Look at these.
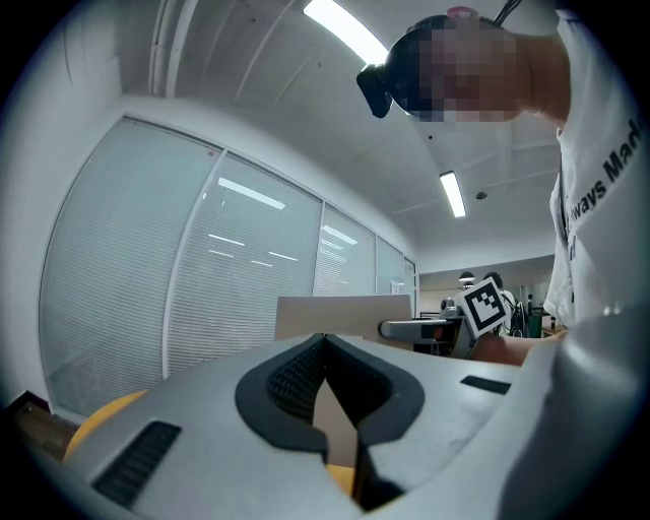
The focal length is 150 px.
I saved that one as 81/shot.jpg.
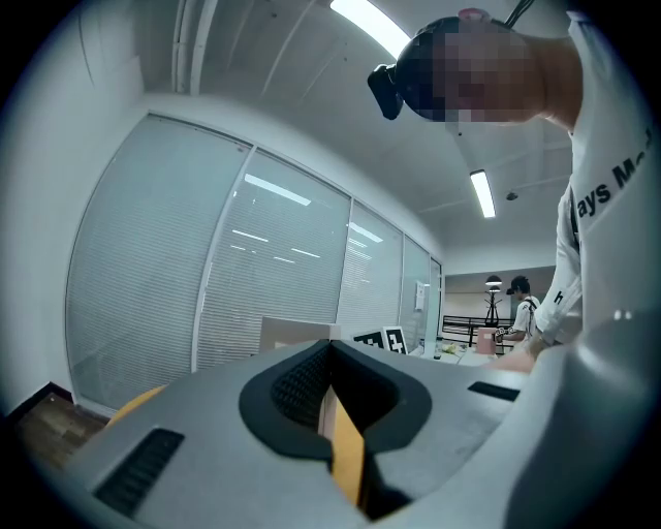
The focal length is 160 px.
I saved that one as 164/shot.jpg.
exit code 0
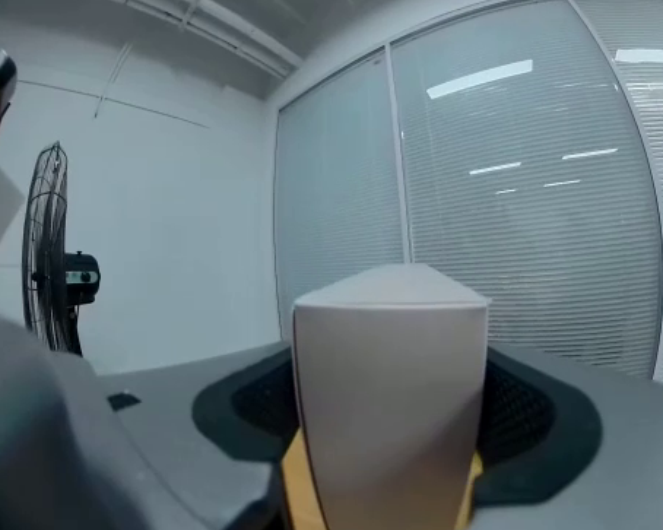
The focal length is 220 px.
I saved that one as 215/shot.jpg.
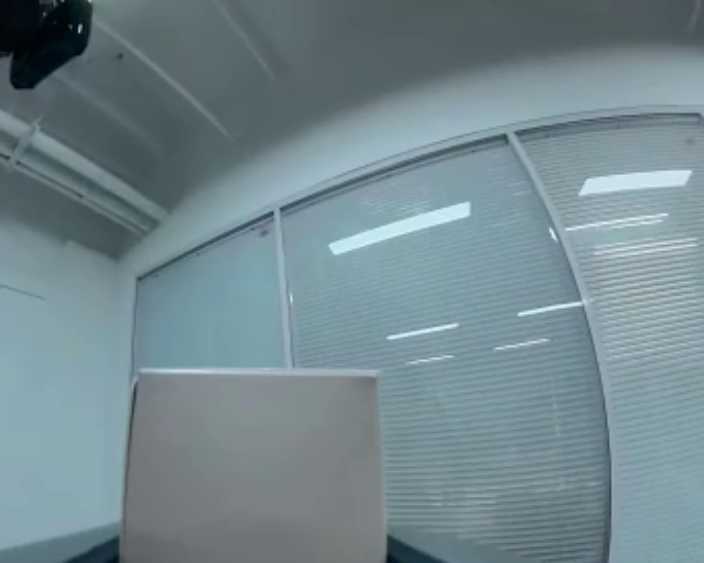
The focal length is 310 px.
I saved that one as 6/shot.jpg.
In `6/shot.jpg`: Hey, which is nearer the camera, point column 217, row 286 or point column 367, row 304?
point column 367, row 304
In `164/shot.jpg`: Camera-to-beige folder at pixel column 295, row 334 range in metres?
0.35m
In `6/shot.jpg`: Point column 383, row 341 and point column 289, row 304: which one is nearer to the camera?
point column 383, row 341
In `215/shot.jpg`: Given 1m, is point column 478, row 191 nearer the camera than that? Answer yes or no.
yes
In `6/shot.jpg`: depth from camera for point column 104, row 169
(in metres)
1.42m
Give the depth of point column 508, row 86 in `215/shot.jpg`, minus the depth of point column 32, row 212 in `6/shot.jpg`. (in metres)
-0.80m
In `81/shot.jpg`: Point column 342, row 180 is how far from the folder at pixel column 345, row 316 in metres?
2.16m
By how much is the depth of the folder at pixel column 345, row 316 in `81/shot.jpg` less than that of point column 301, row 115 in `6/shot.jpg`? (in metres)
1.56m
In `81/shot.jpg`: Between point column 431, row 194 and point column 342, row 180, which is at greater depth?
point column 431, row 194
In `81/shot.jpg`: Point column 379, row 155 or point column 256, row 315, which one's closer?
point column 256, row 315
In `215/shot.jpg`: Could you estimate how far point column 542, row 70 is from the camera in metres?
0.43m
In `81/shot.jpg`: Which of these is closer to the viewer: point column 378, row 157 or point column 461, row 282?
point column 378, row 157
